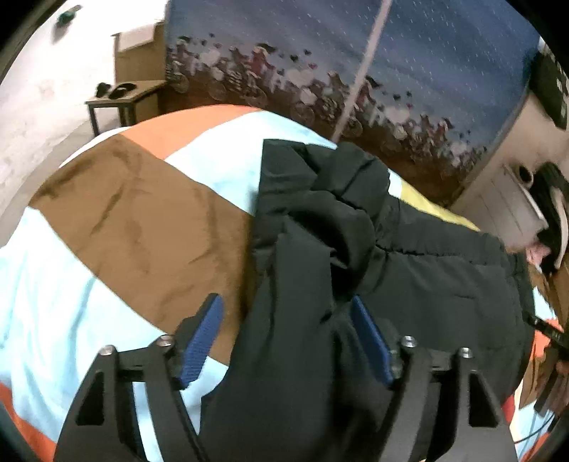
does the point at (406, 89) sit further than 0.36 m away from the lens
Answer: Yes.
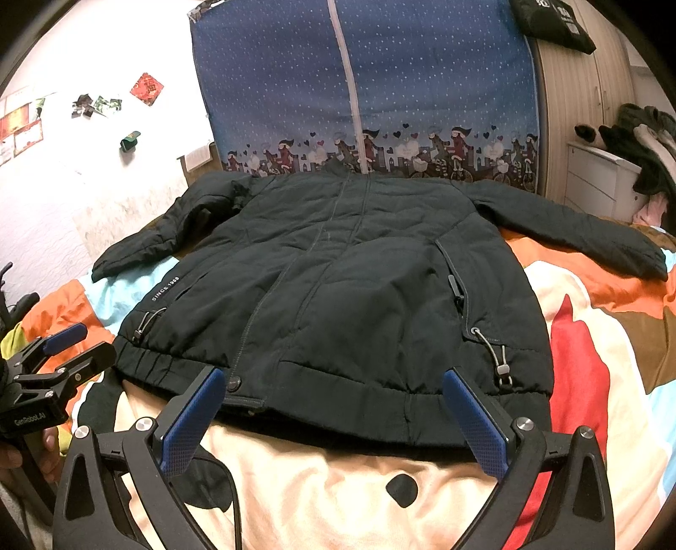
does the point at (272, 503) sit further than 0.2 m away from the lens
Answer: No.
